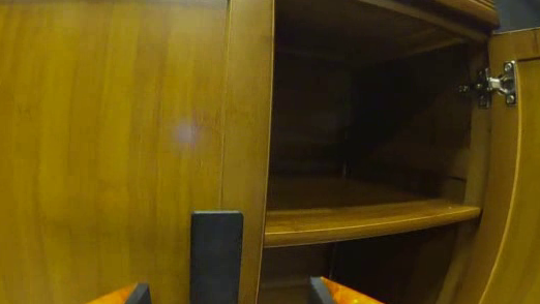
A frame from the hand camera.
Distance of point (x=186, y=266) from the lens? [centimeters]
About 20.7 cm
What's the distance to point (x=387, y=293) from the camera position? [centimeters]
About 45.8 cm
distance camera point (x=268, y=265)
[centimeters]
About 55.0 cm
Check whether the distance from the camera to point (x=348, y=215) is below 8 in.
Nope
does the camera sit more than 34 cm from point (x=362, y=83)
Yep
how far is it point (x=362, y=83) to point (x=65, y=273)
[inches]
About 21.3 in
